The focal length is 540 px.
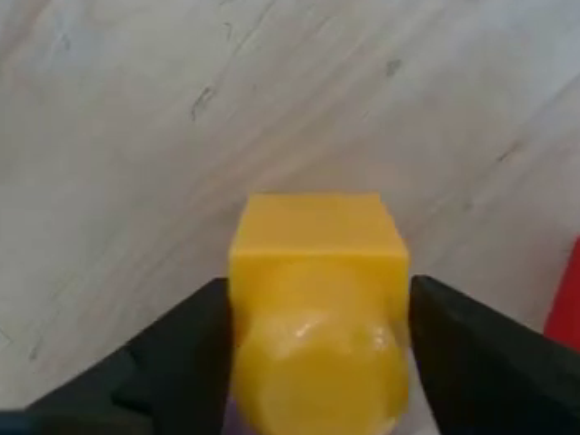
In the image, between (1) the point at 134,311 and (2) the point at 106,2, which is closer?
(2) the point at 106,2

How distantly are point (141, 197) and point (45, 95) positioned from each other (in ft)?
0.11

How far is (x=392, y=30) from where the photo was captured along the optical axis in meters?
0.11

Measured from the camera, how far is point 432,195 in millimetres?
126

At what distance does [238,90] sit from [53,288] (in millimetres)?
72

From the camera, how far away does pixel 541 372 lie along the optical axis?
0.221 feet

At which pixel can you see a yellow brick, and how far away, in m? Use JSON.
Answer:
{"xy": [316, 318], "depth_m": 0.080}

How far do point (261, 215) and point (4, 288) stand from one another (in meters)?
0.08

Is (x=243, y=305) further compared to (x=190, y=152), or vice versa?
(x=190, y=152)

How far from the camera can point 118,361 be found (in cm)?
7.0

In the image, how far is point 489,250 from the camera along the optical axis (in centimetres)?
13.0

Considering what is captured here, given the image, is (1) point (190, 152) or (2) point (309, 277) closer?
(2) point (309, 277)

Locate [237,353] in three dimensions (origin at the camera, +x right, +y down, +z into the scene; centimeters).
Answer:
(-0.8, 2.1, 8.5)

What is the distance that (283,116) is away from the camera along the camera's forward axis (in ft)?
0.40

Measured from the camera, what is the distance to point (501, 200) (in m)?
0.13

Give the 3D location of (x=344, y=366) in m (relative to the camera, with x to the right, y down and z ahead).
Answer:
(0.008, 0.022, 0.080)

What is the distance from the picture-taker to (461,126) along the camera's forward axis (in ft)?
0.40
